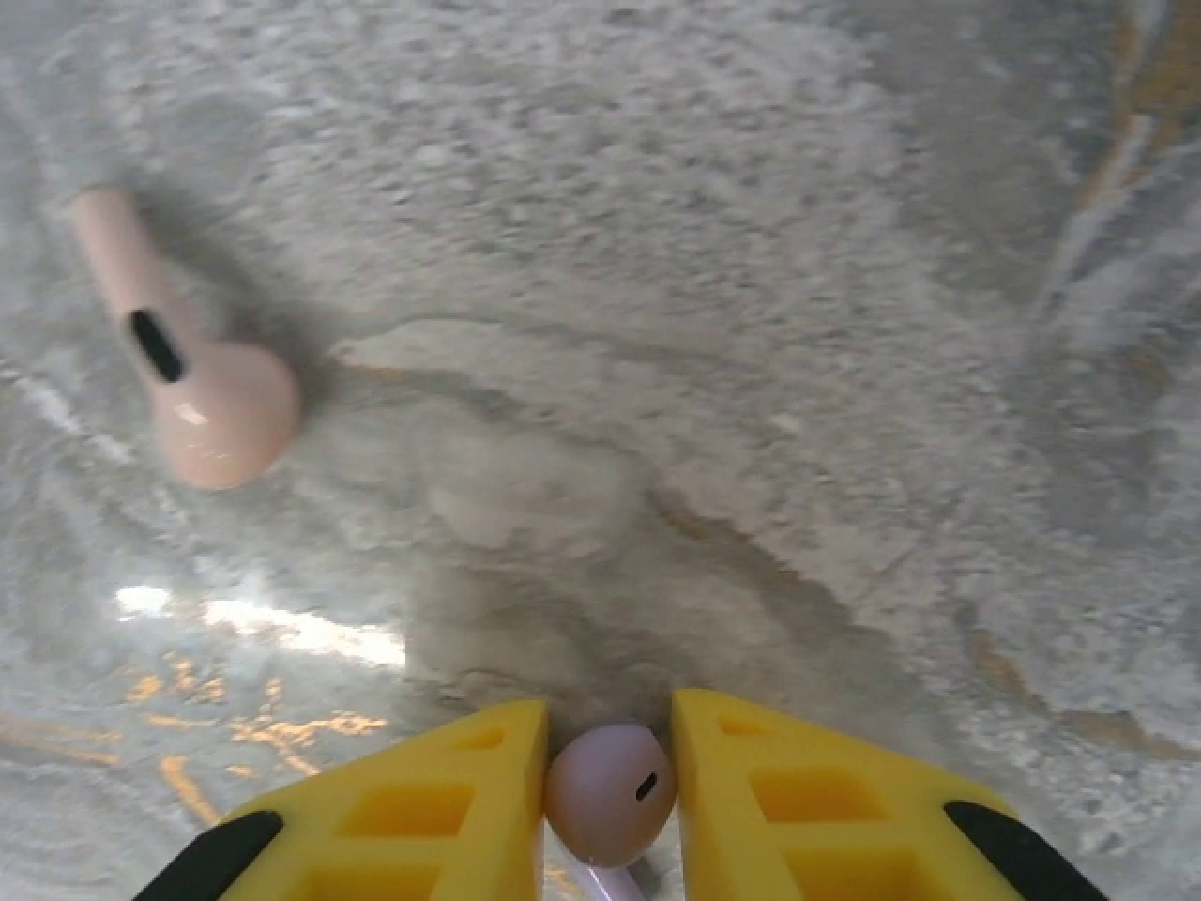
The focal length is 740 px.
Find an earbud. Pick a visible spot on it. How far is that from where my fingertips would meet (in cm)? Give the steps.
Where the fingertips would meet: at (611, 728), depth: about 9.3 cm
Earbud: at (610, 783), depth: about 8.6 cm
Forward = object depth - fingertip depth = 8.6 - 9.3 = -0.7 cm
Right of the fingertips: about 0.0 cm
Down from the fingertips: about 0.4 cm
Total distance = sqrt(forward^2 + right^2 + down^2) = sqrt((-0.7)^2 + 0.0^2 + 0.4^2) = 0.8 cm
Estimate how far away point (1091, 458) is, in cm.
8.5
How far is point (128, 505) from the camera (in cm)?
8.7
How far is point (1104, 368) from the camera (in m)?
0.083
